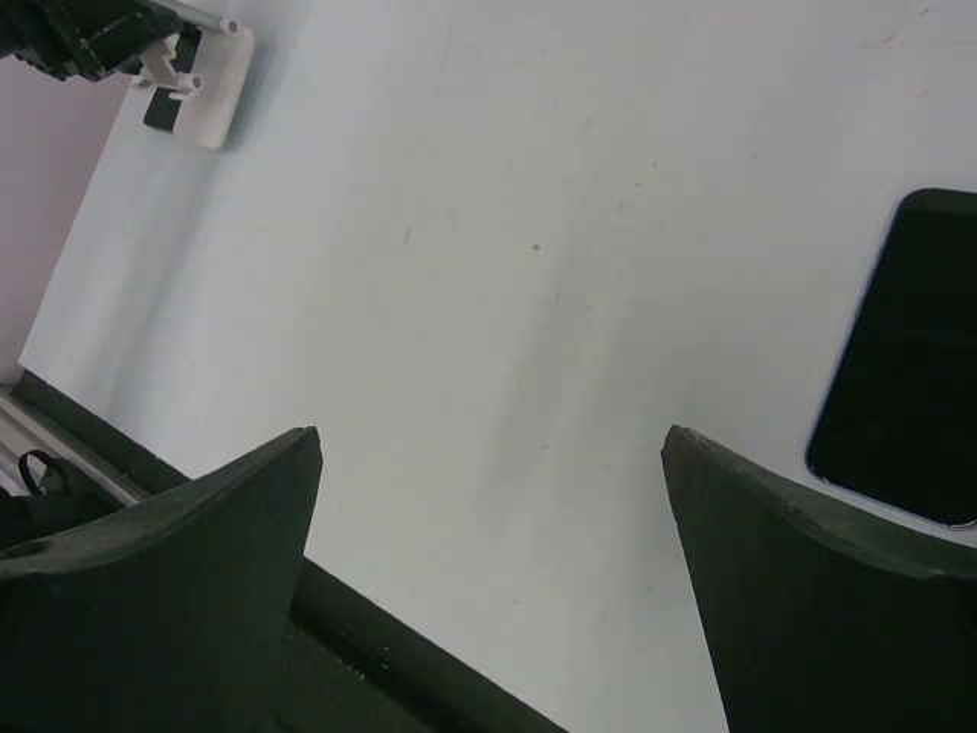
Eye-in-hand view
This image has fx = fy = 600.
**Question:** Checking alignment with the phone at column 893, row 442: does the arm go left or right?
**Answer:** right

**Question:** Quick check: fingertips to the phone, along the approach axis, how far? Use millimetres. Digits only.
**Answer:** 60

